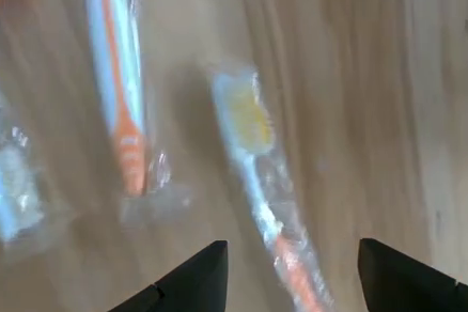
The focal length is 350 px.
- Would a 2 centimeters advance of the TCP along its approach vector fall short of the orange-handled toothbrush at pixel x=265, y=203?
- yes
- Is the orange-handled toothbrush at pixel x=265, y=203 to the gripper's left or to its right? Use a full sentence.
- The side of the gripper that the orange-handled toothbrush at pixel x=265, y=203 is on is the left.
